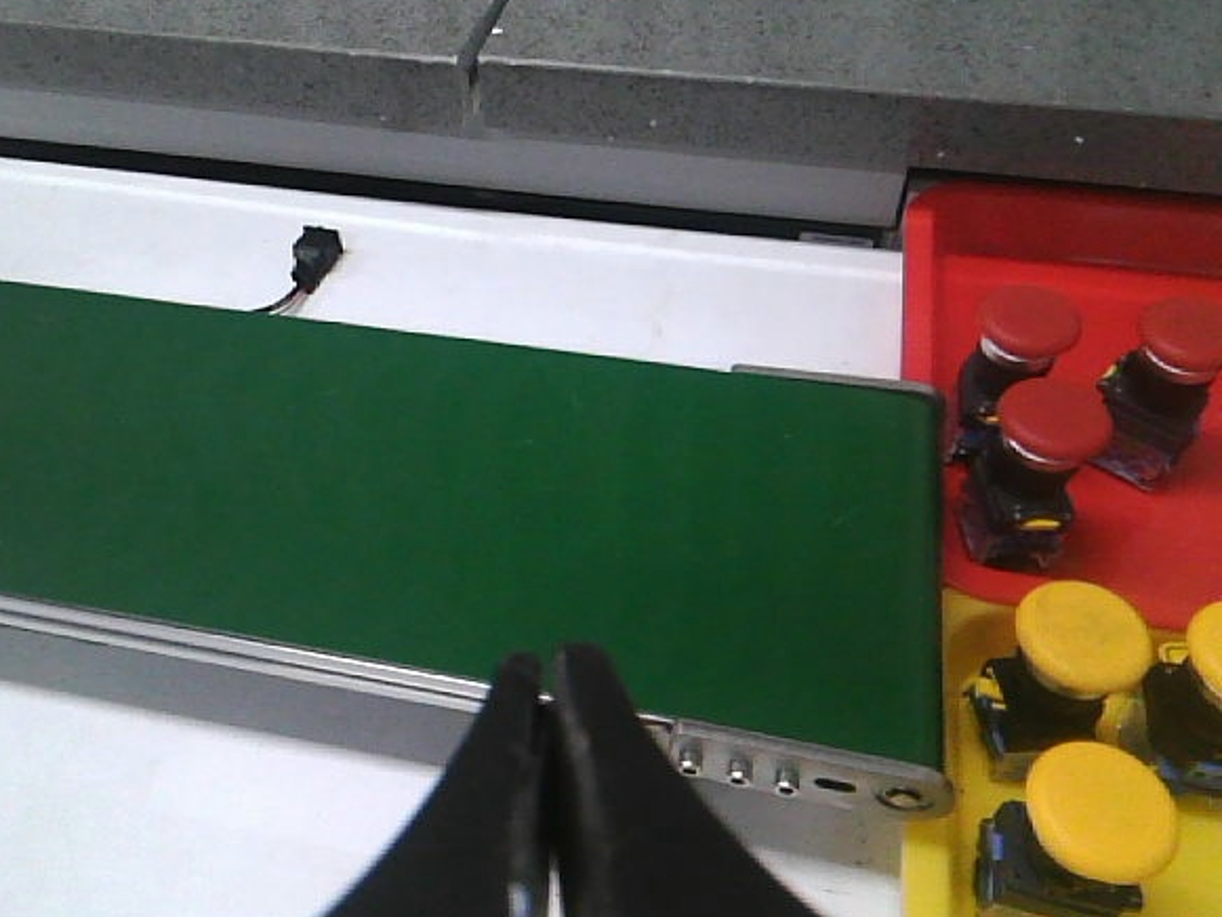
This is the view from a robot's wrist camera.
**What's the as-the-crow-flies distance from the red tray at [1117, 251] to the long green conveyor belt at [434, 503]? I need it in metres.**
My estimate is 0.374 m.

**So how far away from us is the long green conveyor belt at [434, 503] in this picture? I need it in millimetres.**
369 mm or so.

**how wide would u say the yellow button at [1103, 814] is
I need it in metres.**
Around 0.037 m across.

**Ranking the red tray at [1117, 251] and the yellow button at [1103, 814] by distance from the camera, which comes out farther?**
I'd go with the red tray.

